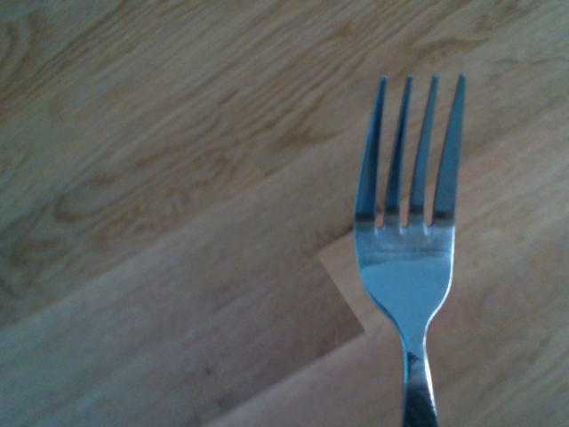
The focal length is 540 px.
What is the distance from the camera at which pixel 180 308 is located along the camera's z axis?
0.285 meters

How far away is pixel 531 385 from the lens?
0.276 meters

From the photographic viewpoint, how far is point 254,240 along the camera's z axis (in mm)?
287

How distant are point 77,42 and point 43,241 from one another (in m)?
0.110

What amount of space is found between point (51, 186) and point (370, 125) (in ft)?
0.566

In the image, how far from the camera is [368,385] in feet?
0.914

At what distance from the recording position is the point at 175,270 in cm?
28.7

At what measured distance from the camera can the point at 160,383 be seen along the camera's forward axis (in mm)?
282

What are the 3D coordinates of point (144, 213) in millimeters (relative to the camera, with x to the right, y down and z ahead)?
(-76, 2, 289)

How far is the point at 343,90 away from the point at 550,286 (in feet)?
0.487

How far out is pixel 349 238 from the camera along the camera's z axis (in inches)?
11.23

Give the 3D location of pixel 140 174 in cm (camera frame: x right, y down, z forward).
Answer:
(-7.8, -1.8, 29.1)

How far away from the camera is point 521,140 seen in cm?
28.7

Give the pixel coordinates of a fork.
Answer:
(408, 232)

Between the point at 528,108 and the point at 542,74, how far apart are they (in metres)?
0.020
